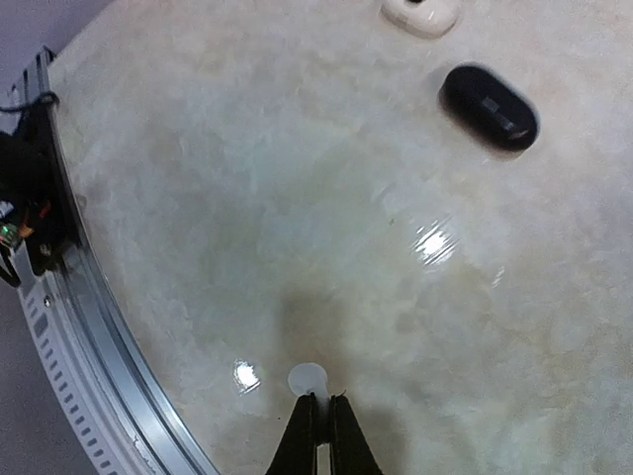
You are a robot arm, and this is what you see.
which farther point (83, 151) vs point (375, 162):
point (83, 151)
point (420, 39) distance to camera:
8.1 inches
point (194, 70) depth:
9.3 inches
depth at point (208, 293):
8.1 inches
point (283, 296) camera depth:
7.8 inches
